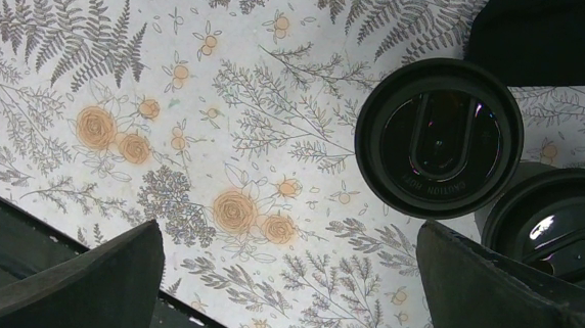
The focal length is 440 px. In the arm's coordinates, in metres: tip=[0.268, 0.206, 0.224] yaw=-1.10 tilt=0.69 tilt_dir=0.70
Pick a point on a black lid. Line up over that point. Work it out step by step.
Black lid: pixel (439, 122)
Where the gripper would land: (343, 140)
Error right in the picture ≈ 0.059 m
Error up in the picture ≈ 0.027 m
Picture right, in the arm's axes = (cos(yaw), sin(yaw)) = (cos(-1.10), sin(-1.10)) = (0.454, -0.891)
Picture up, in the arm's axes = (-sin(yaw), cos(yaw)) = (0.891, 0.454)
Move = error right * picture right + error up * picture up = 0.059 * (0.454, -0.891) + 0.027 * (0.891, 0.454) = (0.051, -0.040) m
Target = tip + move = (0.268, 0.206) + (0.051, -0.040) = (0.319, 0.166) m
Length of the move = sqrt(0.051^2 + (-0.040)^2) = 0.065 m
Lined up to begin with (within 0.02 m)? 0.065 >= 0.02, so no
